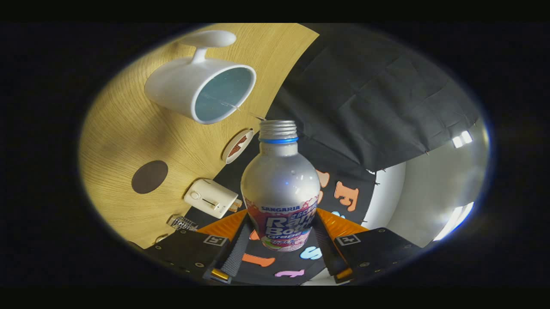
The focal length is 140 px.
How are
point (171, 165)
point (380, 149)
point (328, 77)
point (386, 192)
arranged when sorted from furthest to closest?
point (386, 192) > point (380, 149) > point (328, 77) > point (171, 165)

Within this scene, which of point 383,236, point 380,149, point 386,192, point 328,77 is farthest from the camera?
point 386,192

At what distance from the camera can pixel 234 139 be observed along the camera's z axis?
48.6 centimetres

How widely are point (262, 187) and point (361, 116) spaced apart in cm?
82.6

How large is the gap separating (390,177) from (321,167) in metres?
1.458

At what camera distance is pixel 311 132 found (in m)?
0.882

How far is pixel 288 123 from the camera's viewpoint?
0.092 meters

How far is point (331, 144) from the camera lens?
906mm

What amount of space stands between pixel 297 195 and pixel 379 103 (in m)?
0.805

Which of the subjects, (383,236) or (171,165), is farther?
(171,165)

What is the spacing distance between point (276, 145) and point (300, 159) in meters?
0.022

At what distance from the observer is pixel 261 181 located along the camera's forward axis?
93 millimetres

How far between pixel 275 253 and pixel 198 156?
2.403 feet

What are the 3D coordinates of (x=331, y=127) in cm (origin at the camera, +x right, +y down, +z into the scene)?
(32.9, -23.5, 82.2)

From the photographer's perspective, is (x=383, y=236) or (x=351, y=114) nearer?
(x=383, y=236)

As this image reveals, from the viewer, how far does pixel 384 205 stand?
1439mm

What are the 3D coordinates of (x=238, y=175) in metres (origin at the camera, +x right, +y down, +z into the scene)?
(-0.224, 0.099, 0.752)

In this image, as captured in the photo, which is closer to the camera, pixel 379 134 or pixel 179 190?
pixel 179 190

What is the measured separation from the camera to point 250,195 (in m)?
0.098

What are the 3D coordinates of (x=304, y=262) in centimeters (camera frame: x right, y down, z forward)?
(17.0, 77.2, 67.6)

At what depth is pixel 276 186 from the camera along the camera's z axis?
0.090 metres

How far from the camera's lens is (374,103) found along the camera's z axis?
577mm

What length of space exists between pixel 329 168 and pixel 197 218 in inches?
35.95
